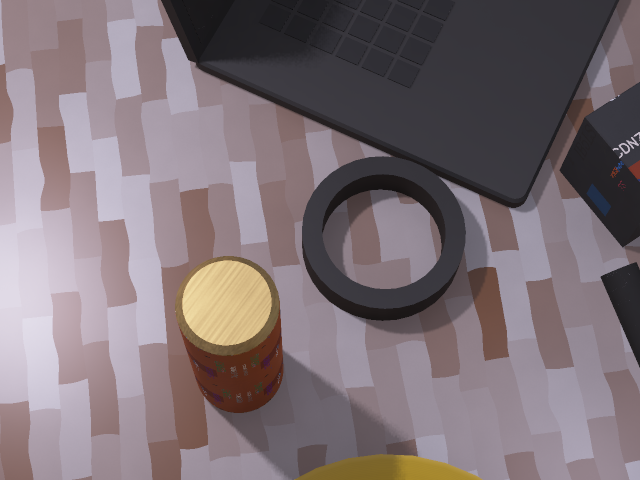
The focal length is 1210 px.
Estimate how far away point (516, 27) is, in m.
0.809
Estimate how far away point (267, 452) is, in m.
0.715
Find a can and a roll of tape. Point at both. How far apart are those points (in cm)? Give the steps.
Can: at (232, 332), depth ≈ 60.2 cm
Roll of tape: at (397, 181), depth ≈ 76.2 cm
Offset in the image plane ≈ 12.4 cm
Depth offset = 76.2 − 60.2 = 16.0 cm
Total distance = √(offset in the image plane² + depth offset²) = √(12.4² + 16.0²) = 20.2 cm
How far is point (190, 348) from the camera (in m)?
0.621
